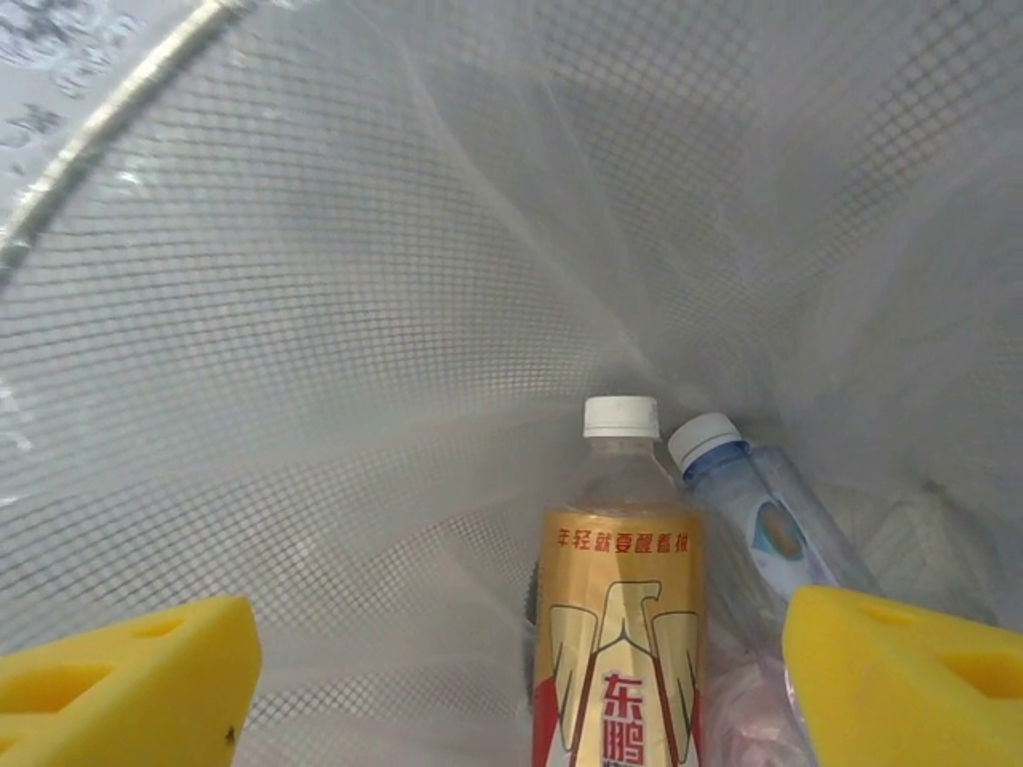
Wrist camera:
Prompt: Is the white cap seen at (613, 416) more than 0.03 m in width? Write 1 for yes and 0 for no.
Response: 0

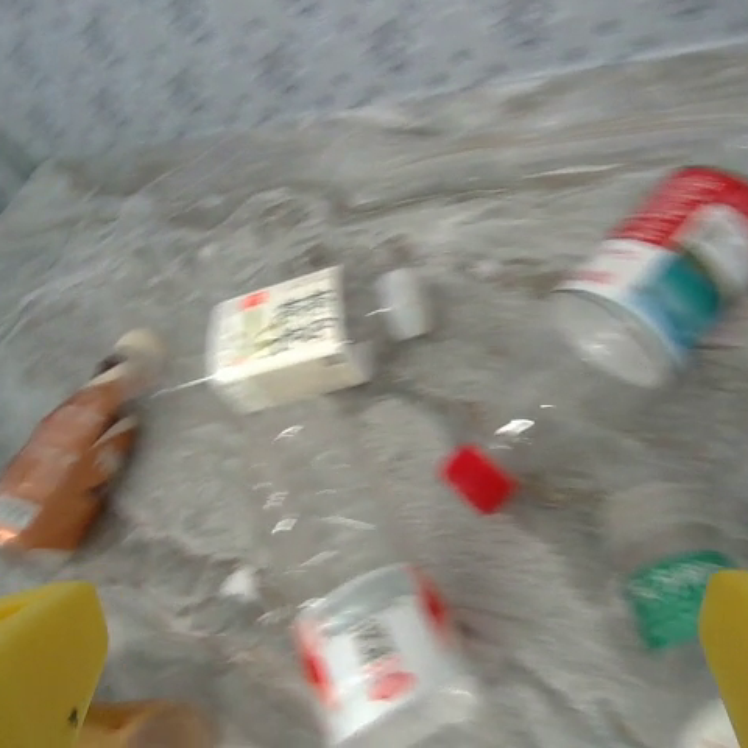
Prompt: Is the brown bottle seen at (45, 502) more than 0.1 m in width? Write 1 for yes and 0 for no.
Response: 0

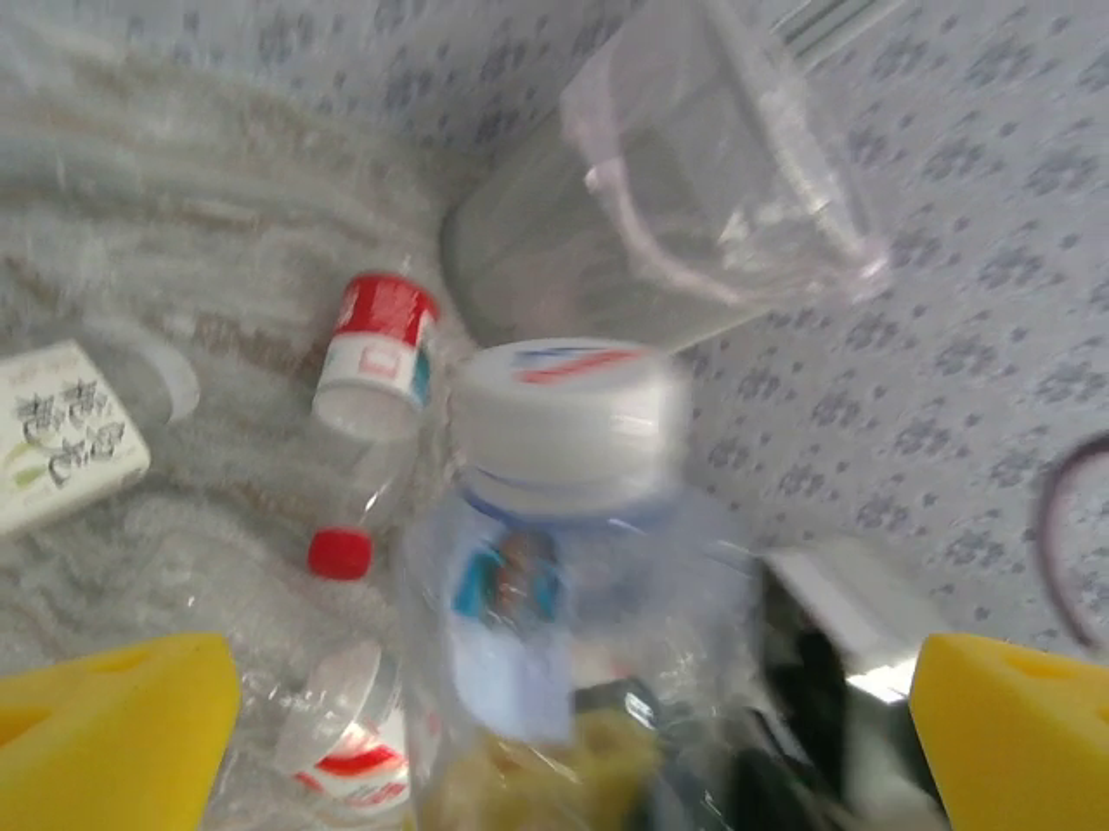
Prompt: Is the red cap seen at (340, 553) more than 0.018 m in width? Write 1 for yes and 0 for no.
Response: 1

